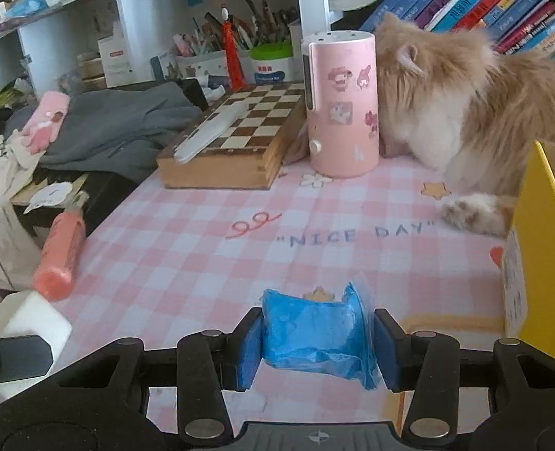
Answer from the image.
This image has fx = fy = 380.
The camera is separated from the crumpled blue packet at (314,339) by 12.2 cm.
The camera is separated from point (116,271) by 36.6 cm.
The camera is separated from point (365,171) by 43.9 cm.
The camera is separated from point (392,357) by 9.4 cm.
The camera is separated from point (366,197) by 40.4 cm.
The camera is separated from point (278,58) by 62.9 cm.
